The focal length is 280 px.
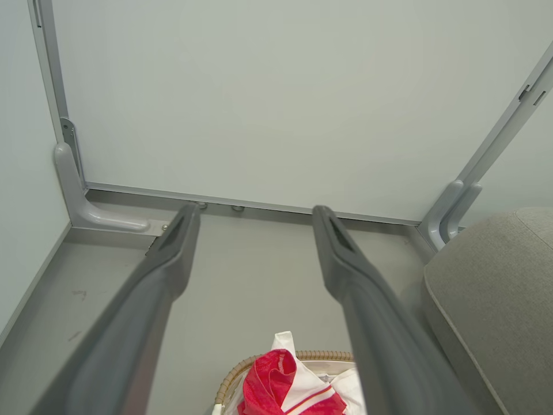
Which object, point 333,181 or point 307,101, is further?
point 333,181

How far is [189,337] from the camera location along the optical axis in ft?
1.695

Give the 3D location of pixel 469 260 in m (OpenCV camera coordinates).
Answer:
(0.351, 0.096, 0.540)

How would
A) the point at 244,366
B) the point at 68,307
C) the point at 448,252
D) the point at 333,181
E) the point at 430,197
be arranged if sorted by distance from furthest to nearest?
the point at 430,197 > the point at 333,181 > the point at 448,252 > the point at 68,307 > the point at 244,366

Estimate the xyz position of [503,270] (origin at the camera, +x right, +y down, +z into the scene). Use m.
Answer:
(0.371, 0.103, 0.484)

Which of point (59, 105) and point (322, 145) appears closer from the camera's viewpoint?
point (59, 105)

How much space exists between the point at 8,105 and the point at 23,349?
1.282ft

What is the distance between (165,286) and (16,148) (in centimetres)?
42.8

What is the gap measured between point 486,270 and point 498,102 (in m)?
0.408

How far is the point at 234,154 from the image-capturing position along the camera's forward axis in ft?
2.100

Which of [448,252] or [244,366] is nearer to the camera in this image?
[244,366]

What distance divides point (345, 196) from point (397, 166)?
0.477 ft

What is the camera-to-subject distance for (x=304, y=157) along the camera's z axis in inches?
26.55

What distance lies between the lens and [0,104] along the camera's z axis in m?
0.293

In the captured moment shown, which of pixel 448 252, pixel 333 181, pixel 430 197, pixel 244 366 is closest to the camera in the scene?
pixel 244 366

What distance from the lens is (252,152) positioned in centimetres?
64.4

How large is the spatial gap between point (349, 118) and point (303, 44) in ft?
0.623

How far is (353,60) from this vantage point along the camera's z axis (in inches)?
21.62

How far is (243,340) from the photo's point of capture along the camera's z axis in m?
0.541

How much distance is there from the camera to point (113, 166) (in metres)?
0.609

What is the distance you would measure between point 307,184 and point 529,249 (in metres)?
0.431

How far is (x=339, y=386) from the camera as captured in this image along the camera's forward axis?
411 mm

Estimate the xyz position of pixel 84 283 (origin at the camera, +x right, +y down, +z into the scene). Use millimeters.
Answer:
(-385, 155, 528)
